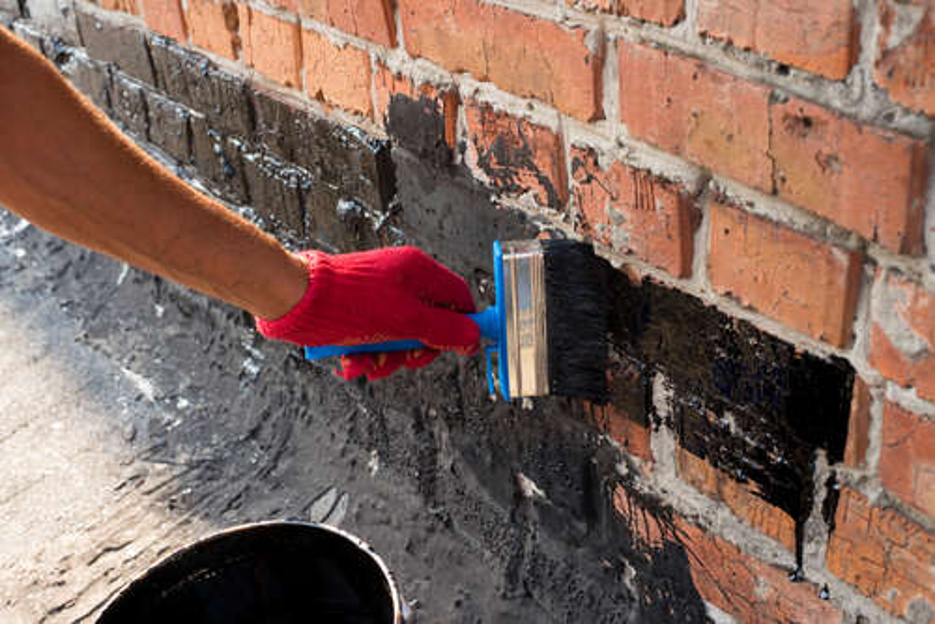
Prompt: What's the depth to the metal brush ferrule in m?
Response: ~0.994 m

Prompt: What's the depth to the blue brush handle in m?
Response: ~1.039 m

Prompt: What's the depth to the red brick near (x=851, y=174) in m?
Response: ~0.804 m

Prompt: What's the depth to the red glove in m?
Response: ~0.981 m

Prompt: What's the depth to the black bristle near (x=576, y=320) in m?
Response: ~1.002 m

Prompt: What's the depth to the paintbrush in m?
Response: ~0.995 m

